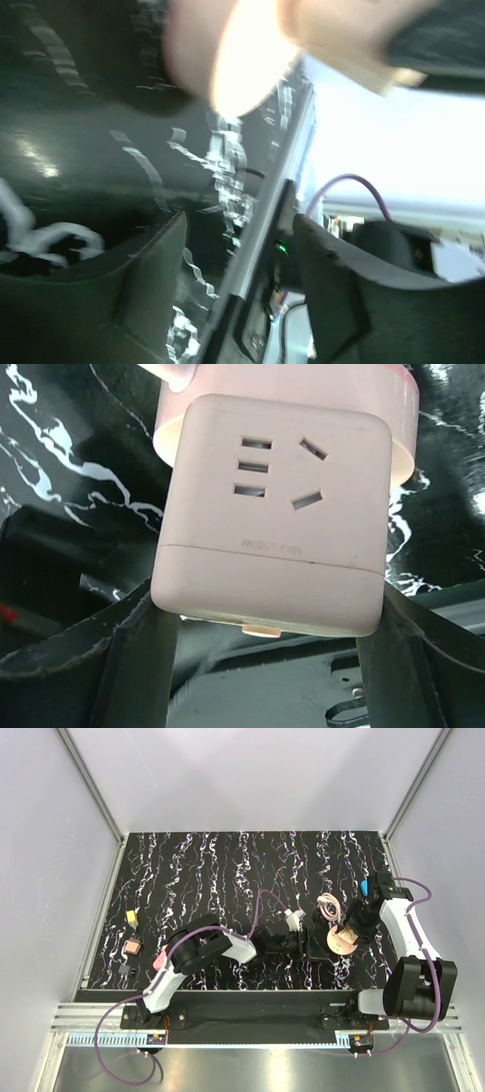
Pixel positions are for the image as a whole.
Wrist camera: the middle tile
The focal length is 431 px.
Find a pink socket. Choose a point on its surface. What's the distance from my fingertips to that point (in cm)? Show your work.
Where the fingertips would meet: pixel (267, 573), depth ≈ 14.9 cm
Pink socket: pixel (279, 524), depth ≈ 11.8 cm
Forward = object depth - fingertip depth = 11.8 - 14.9 = -3.1 cm
Right of the fingertips ≈ 0.4 cm
Down from the fingertips ≈ -1.7 cm
Total distance = √(forward² + right² + down²) = √((-3.1)² + 0.4² + (-1.7)²) = 3.6 cm
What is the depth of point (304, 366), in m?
0.13
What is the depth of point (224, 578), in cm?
11.2
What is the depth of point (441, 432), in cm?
20.5
